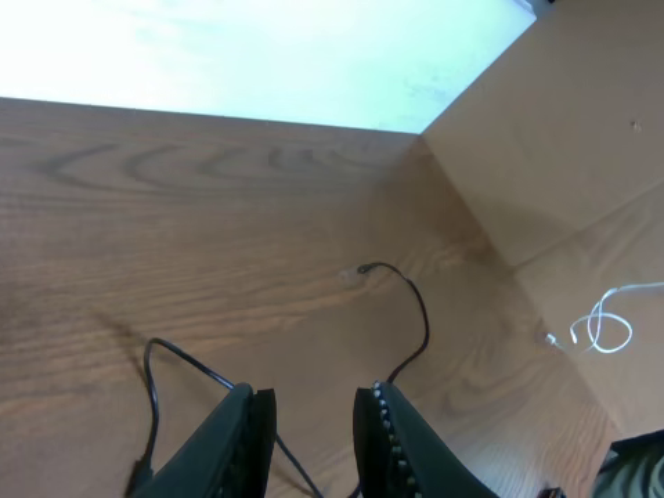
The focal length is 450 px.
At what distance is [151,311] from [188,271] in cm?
7.0

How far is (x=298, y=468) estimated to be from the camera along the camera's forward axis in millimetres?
469

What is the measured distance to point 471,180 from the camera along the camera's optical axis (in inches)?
42.89

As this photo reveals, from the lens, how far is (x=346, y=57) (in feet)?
2.426

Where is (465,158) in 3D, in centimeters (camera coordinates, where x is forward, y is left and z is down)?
(108.9, -31.9, -21.7)

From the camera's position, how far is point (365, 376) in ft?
1.967

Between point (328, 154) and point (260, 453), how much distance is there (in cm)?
78.2

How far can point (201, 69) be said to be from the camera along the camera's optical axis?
605 millimetres

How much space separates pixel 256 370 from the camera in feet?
1.644

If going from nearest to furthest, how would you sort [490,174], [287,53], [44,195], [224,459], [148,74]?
[224,459] → [44,195] → [148,74] → [287,53] → [490,174]

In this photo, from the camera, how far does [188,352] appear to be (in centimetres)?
46.4

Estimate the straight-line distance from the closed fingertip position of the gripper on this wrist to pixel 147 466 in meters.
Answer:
0.363

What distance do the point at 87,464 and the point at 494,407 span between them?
23.80 inches

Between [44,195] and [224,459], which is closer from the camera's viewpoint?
[224,459]

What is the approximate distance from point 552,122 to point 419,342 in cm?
57.7

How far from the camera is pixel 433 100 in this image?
3.400ft

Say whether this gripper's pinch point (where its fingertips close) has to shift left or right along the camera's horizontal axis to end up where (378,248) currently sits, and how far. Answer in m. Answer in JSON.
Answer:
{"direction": "right", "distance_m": 0.083}

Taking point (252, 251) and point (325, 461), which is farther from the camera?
point (252, 251)

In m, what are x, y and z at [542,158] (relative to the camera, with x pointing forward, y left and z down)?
(0.974, -0.450, -0.194)

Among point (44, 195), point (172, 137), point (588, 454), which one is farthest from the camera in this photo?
point (588, 454)

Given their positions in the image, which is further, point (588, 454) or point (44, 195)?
point (588, 454)

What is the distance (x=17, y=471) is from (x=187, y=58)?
1.596 ft

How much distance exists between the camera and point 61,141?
0.503m

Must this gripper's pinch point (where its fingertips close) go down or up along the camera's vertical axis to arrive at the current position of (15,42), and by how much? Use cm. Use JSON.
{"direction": "up", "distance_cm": 24.6}

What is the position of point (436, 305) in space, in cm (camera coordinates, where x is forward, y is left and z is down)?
(79.1, -18.1, 9.8)

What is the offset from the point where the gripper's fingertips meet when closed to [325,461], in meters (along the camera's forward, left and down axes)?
(0.400, 0.003, 0.201)

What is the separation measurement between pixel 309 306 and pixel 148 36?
0.385 meters
